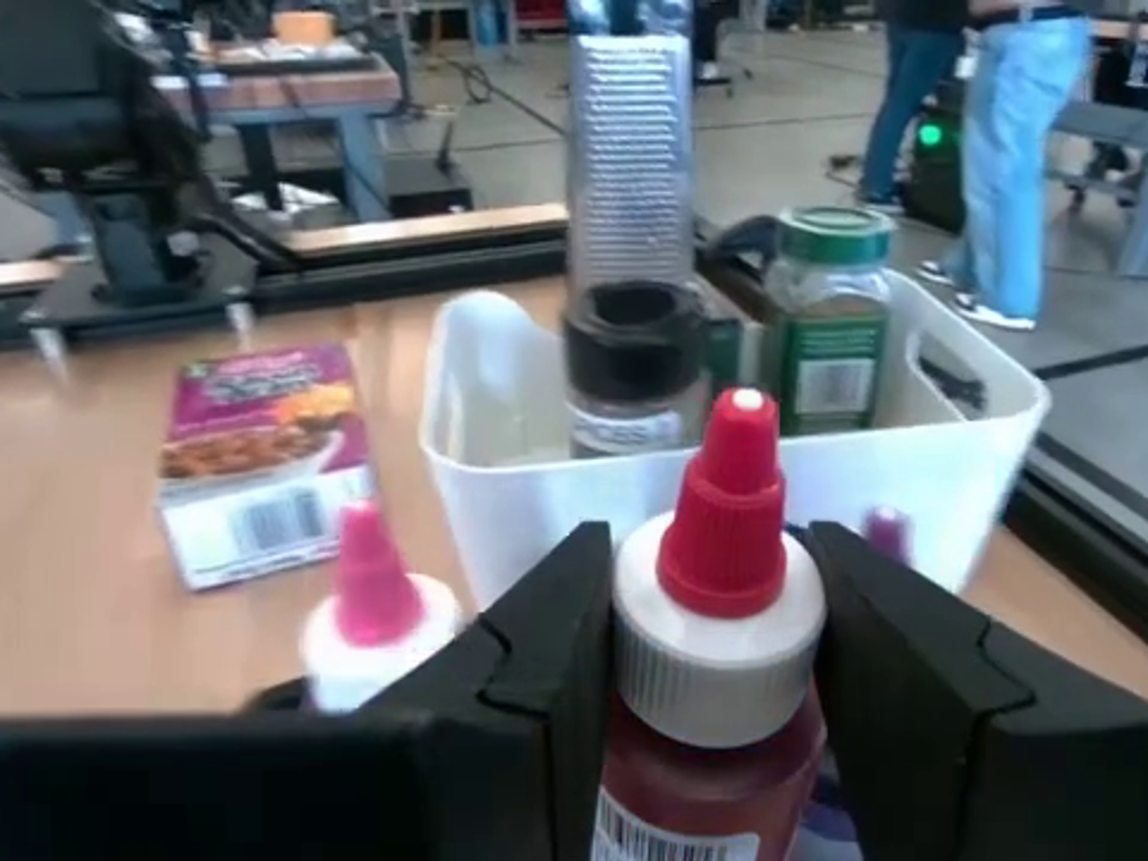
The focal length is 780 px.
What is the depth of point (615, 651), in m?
0.092
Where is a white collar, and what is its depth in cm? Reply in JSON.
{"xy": [704, 682], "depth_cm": 8.5}
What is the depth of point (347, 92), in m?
1.603
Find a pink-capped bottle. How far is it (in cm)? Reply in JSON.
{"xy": [371, 587], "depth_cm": 13.1}
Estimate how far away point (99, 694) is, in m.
0.248
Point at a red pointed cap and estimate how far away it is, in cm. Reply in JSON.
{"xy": [716, 596], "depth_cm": 8.7}
